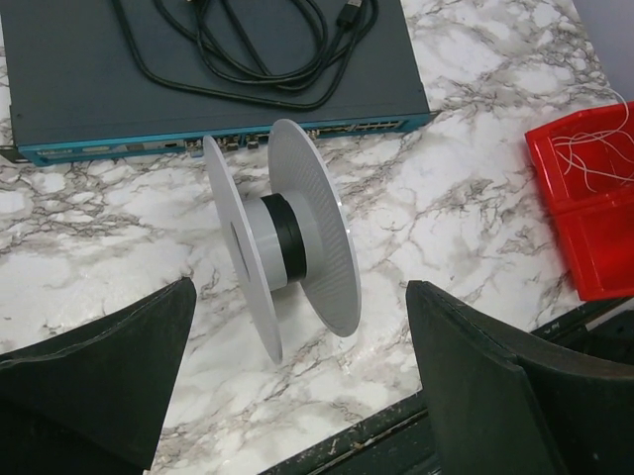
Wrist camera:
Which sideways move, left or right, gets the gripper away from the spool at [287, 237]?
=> Right
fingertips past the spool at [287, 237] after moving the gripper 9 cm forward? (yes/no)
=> No
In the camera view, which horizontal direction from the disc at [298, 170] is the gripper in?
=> Right
